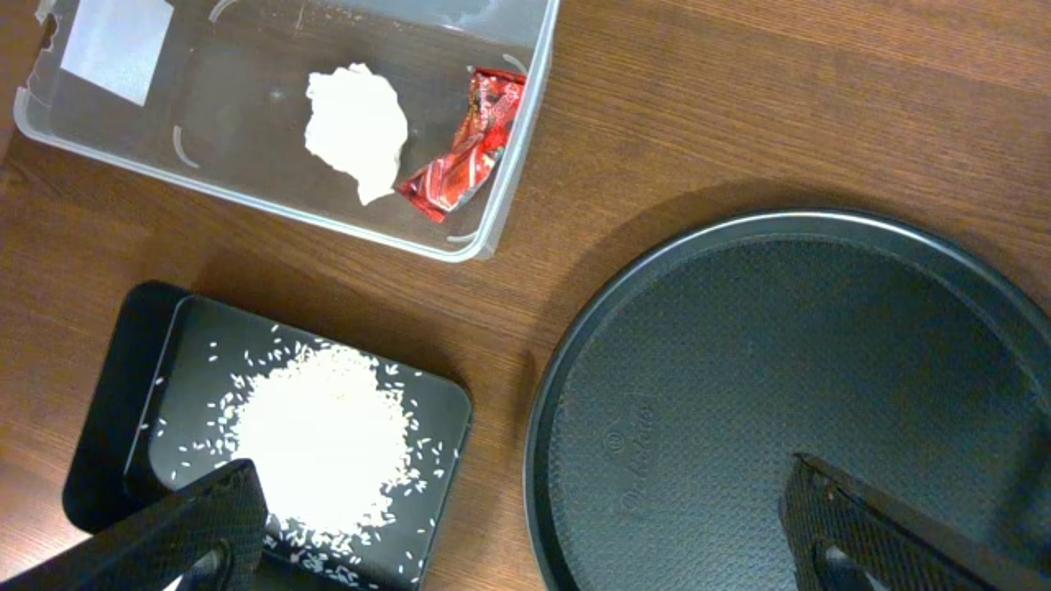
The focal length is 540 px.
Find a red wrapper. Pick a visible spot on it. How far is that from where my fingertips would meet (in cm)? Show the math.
Where the fingertips would meet: at (522, 485), depth ≈ 9.5 cm
Red wrapper: at (447, 181), depth ≈ 37.5 cm
Forward = object depth − fingertip depth = 37.5 − 9.5 = 28.0 cm
Right of the fingertips ≈ -5.6 cm
Down from the fingertips ≈ -11.5 cm
Straight-line distance = √(forward² + right² + down²) = √(28.0² + (-5.6)² + (-11.5)²) = 30.8 cm
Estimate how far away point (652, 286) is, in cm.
38.1
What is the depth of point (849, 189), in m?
0.372
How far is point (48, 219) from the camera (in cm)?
44.8
